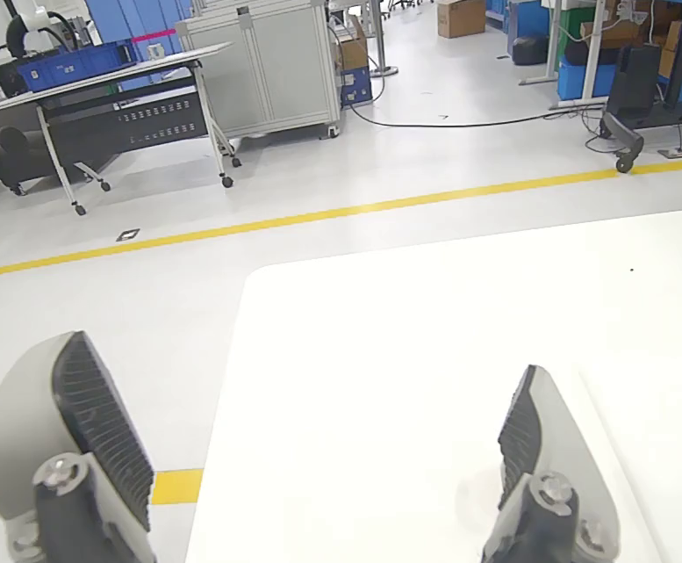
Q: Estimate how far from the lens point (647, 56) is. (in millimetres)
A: 2155 mm
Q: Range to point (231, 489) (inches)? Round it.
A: 12 in
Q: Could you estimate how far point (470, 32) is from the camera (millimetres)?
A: 5232 mm
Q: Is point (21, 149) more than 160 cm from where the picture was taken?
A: Yes
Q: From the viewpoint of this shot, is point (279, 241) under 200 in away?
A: Yes
